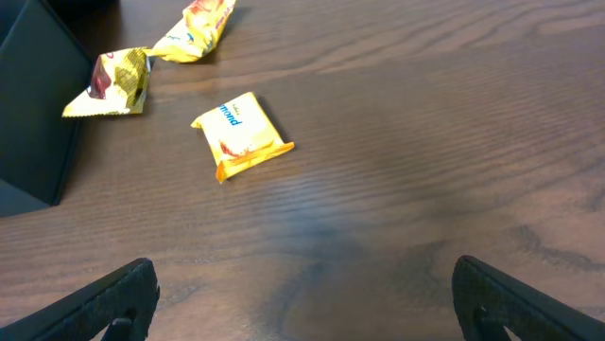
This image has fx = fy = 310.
Q: If the robot must leave behind whichever item appears nearer the bottom of the photo, which of the yellow snack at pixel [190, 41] or the yellow Le-mond packet at pixel [242, 136] does it take?
A: the yellow snack
Q: To push the yellow snack off the nearer of the photo's left and right edges, which side of it do I poke, right or left?
A: right
Q: Nudging the yellow snack so it sits further from the image's vertical centre line means moving it which way, left or right?
A: left
